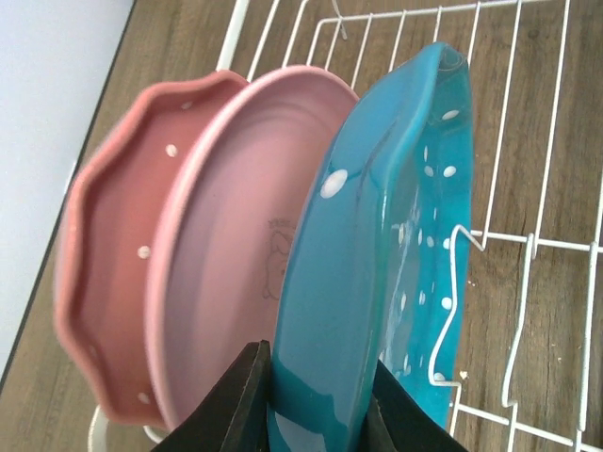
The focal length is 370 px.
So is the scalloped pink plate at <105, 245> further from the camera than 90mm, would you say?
yep
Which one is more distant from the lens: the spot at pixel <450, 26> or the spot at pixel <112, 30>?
the spot at pixel <112, 30>
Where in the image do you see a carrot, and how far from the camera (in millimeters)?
not in frame
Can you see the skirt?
nope
